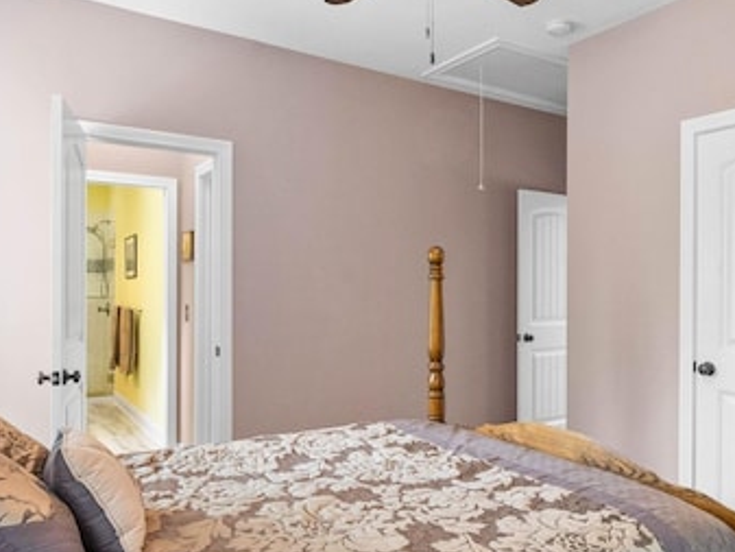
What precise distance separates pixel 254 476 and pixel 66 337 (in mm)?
1364

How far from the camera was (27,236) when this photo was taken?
3.23 metres

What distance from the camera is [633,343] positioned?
334cm

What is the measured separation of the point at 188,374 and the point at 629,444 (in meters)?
3.04

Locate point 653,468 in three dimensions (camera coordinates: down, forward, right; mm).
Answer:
(959, 3247, 1433)

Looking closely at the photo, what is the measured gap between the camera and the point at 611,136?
348cm

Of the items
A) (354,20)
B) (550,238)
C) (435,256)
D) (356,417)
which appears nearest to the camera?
(435,256)

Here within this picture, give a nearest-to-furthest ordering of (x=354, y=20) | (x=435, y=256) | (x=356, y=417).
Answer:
(x=435, y=256), (x=354, y=20), (x=356, y=417)

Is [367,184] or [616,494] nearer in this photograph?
[616,494]

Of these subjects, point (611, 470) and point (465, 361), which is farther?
point (465, 361)

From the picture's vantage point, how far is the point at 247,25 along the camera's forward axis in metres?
3.65

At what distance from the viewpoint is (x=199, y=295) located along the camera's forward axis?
3944 millimetres

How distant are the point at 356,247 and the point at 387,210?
0.34m

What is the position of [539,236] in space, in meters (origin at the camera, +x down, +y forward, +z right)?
(-0.29, 4.92, 1.29)

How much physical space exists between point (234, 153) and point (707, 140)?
95.9 inches

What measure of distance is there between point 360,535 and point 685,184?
244cm

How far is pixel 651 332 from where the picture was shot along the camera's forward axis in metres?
3.24

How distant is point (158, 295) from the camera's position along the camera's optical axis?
5.76 m

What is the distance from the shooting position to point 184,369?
501 cm

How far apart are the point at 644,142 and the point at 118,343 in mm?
5556

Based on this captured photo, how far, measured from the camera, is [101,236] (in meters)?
7.45

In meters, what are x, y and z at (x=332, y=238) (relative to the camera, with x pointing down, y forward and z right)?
(-0.22, 4.12, -0.20)

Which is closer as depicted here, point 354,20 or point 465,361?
point 354,20
